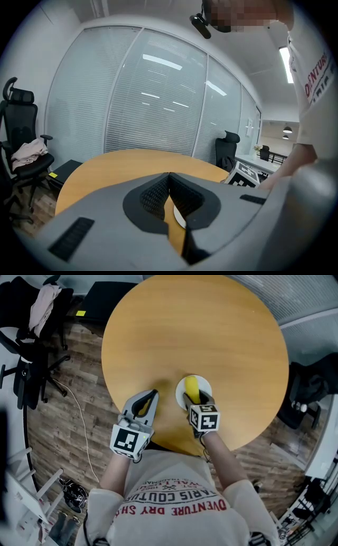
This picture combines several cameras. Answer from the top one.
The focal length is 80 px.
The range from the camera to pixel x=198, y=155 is 105 cm.
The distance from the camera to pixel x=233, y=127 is 125 cm.
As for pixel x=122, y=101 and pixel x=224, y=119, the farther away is pixel x=224, y=119.
